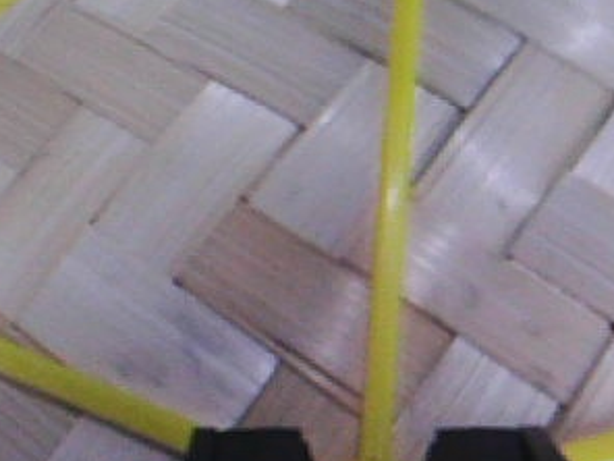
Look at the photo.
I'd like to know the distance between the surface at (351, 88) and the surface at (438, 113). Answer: 1.3 centimeters
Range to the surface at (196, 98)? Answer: 14.9 centimeters
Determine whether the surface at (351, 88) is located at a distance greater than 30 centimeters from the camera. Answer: No
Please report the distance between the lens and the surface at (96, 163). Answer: 14.9 centimeters
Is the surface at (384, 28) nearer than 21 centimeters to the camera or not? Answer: Yes
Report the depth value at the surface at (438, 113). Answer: 14.3 centimeters
